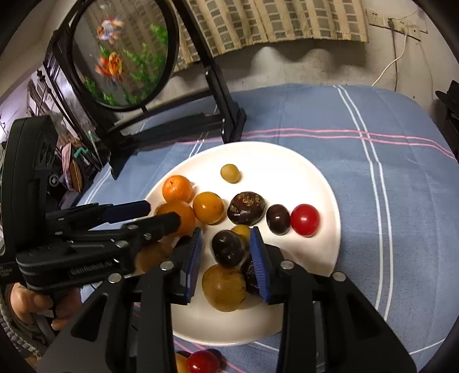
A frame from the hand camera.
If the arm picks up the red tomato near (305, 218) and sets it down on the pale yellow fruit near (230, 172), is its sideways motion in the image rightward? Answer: no
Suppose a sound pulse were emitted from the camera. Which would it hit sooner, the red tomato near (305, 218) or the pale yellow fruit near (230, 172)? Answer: the red tomato
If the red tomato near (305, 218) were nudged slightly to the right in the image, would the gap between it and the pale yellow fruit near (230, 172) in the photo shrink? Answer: no
